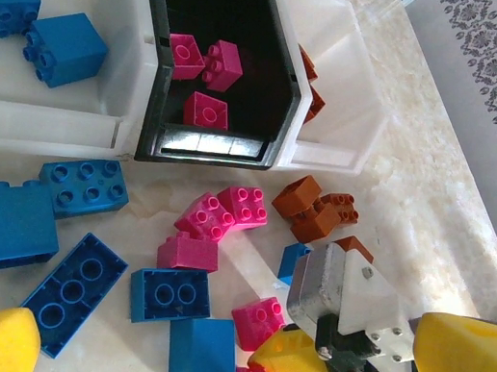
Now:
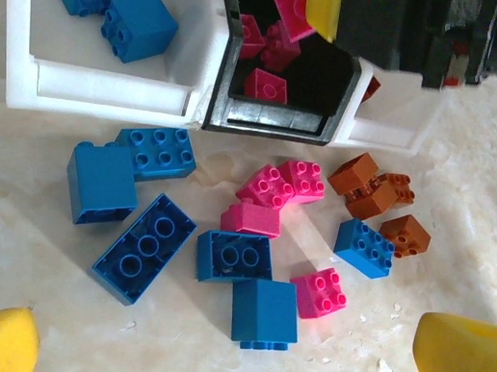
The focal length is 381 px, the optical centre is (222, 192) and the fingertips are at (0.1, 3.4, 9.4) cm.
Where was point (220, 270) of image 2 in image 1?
[153, 311]
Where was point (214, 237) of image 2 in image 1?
[147, 276]
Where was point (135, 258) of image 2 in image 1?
[57, 306]
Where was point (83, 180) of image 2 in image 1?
out of view
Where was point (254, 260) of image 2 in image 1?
[191, 296]
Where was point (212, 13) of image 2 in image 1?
[140, 41]
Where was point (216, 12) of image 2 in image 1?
[144, 39]
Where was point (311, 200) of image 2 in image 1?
[254, 226]
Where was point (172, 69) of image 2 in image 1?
[105, 94]
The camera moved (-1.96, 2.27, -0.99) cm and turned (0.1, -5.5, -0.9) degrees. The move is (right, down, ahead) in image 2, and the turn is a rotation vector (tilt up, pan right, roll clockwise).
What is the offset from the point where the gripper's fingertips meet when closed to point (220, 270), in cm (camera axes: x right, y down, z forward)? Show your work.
Match in image 1: (153, 311)
Lens distortion: small
With the camera's turn undone = (153, 311) rotated by (-0.1, 5.5, 0.9) degrees = (188, 309)
Parallax in y = 309 - 270 = 39 px
Pixels from centre = 309 - 192 = 117 px
Depth = (focal length * move down - pixels from centre * move ahead) / parallax = (381 * 2.27 - 117 * (-0.99)) / 39 = (864.87 - (-115.83)) / 39 = 980.7 / 39 = 25.1 cm
Right of the camera = (x - centre x) * depth / focal length = (220 - 222) * 25.1 / 381 = -0.1 cm
Down from the camera = (y - centre y) * depth / focal length = (270 - 192) * 25.1 / 381 = 5.1 cm
Offset = (right, down, depth) - fingertips = (-0.1, 5.1, 25.1) - (0.1, 3.4, 9.4) = (-0.2, 1.7, 15.7) cm
If I closed now, would that point be between the fingertips? no
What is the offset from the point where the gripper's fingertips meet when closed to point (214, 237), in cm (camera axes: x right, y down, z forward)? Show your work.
Match in image 1: (147, 276)
Lens distortion: small
With the camera's turn undone = (147, 276) rotated by (-0.1, 5.5, 0.9) degrees = (183, 275)
Parallax in y = 275 - 237 = 38 px
Pixels from centre = 275 - 192 = 83 px
Depth = (focal length * move down - pixels from centre * move ahead) / parallax = (381 * 2.27 - 83 * (-0.99)) / 38 = (864.87 - (-82.17)) / 38 = 947.04 / 38 = 24.9 cm
Right of the camera = (x - centre x) * depth / focal length = (214 - 222) * 24.9 / 381 = -0.5 cm
Down from the camera = (y - centre y) * depth / focal length = (237 - 192) * 24.9 / 381 = 2.9 cm
Offset = (right, down, depth) - fingertips = (-0.5, 2.9, 24.9) - (0.1, 3.4, 9.4) = (-0.6, -0.5, 15.5) cm
If I closed now, would that point be between the fingertips? no
